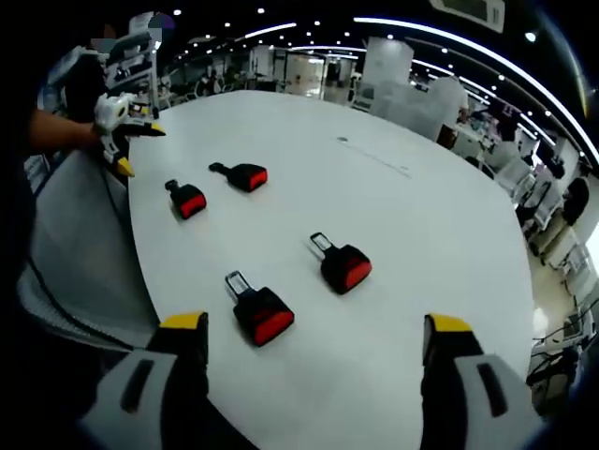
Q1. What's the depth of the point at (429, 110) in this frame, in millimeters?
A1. 793

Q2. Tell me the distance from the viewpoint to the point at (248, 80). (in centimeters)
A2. 380.3

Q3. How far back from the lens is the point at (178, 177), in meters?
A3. 0.366

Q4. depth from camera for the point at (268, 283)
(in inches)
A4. 8.8

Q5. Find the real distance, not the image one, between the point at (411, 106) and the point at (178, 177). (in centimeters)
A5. 116.1

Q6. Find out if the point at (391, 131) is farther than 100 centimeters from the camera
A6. no

